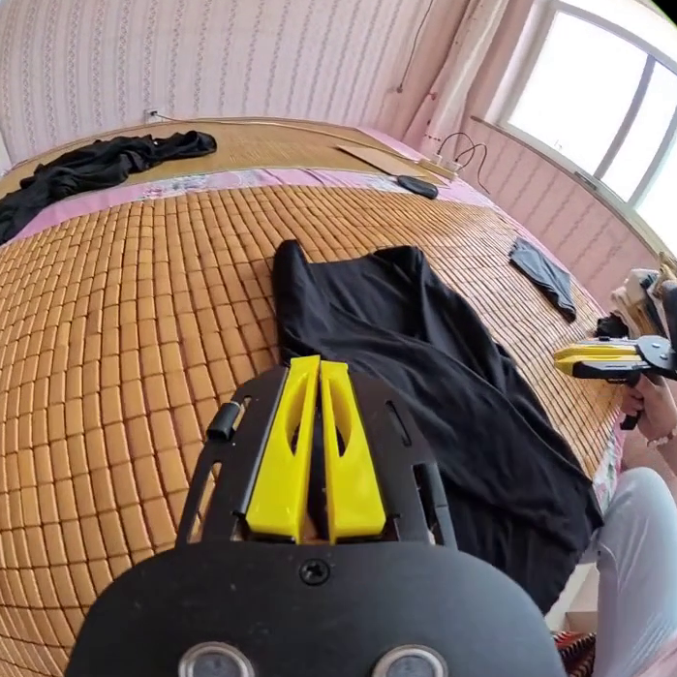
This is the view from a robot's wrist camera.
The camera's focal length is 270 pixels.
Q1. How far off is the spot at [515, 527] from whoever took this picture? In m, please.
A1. 0.243 metres

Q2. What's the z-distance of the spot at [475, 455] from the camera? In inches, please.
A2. 11.4 inches

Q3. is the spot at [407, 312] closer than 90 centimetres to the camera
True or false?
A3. true

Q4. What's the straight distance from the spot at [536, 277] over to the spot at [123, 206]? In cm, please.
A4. 108.7 centimetres

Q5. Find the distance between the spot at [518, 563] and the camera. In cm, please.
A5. 21.3 centimetres

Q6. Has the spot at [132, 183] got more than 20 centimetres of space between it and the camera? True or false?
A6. true

